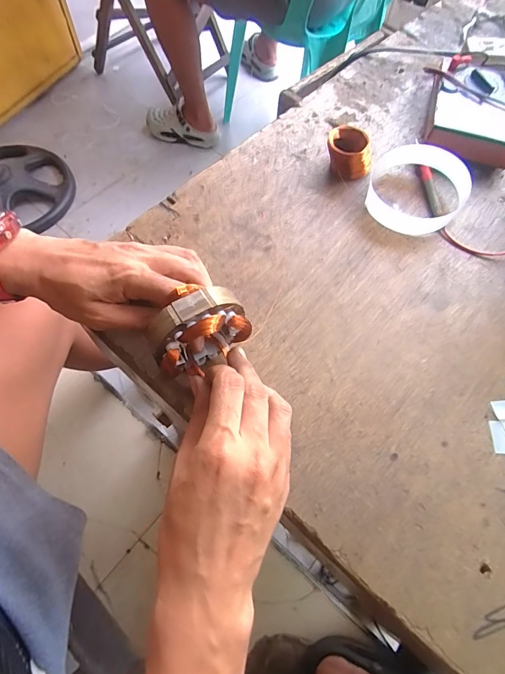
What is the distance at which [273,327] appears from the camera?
12.52 inches

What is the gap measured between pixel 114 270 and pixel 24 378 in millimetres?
277

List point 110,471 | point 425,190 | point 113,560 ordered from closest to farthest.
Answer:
point 425,190 < point 113,560 < point 110,471

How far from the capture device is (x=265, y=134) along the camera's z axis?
0.421 metres

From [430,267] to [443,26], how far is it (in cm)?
45.9

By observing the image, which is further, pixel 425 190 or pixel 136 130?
pixel 136 130

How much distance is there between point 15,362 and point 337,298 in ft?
1.271

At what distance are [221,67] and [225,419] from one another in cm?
167.7

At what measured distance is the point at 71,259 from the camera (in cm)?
27.0

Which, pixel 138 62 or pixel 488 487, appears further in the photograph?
pixel 138 62

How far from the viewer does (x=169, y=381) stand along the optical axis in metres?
0.294

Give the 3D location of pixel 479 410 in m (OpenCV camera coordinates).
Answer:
(0.184, 0.060, 0.292)

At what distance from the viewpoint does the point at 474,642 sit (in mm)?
228

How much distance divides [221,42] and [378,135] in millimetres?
1730

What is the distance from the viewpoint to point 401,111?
1.487ft

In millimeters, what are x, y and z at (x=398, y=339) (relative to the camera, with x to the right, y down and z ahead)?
(129, 2, 320)

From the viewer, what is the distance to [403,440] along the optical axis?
281 millimetres

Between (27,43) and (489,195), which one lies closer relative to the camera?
(489,195)

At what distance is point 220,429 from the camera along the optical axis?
0.702ft

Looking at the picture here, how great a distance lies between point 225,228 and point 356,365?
185 millimetres

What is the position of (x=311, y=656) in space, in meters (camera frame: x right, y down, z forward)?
(0.097, 0.526, 0.595)

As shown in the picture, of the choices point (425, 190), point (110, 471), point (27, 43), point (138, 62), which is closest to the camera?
point (425, 190)

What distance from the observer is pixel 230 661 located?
20.0 centimetres
